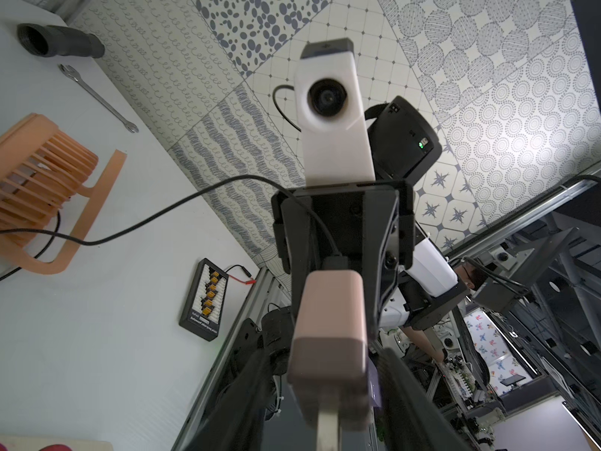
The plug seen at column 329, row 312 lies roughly 0.7 inches from the fingertips.
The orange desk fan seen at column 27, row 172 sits 12.8 inches from the gripper's fingertips.
